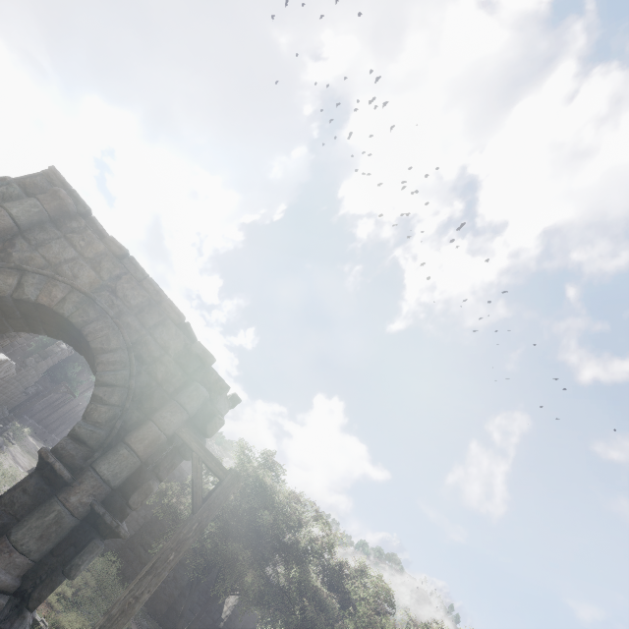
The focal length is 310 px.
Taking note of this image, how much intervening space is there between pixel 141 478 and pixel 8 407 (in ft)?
126

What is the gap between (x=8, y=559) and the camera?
507 cm

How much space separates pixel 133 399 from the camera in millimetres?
7047

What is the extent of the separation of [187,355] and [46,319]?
327 cm

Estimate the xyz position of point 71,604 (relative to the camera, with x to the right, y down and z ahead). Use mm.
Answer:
(-7674, 9162, 9922)

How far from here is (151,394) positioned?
728 cm

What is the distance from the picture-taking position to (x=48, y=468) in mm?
5828

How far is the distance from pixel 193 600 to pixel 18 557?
68.5 feet

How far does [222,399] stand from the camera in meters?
8.25

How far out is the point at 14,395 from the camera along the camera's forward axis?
29.3 meters

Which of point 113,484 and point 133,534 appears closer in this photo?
point 113,484

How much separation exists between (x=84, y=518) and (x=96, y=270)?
17.2 feet

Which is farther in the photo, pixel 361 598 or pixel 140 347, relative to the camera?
pixel 361 598

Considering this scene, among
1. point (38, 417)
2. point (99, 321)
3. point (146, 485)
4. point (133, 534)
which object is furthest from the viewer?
point (38, 417)

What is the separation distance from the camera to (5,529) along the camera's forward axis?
5.40 meters

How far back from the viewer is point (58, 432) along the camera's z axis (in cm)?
6241

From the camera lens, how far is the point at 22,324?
7.87 metres

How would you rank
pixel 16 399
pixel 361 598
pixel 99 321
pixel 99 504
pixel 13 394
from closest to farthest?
pixel 99 504, pixel 99 321, pixel 361 598, pixel 13 394, pixel 16 399

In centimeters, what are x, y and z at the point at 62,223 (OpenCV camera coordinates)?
(-601, -217, 749)

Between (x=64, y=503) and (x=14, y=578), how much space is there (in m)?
1.11

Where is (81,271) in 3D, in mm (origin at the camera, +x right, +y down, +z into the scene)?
(-5459, -1000, 7355)

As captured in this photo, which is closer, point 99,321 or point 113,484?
point 113,484

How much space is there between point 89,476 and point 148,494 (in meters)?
1.21
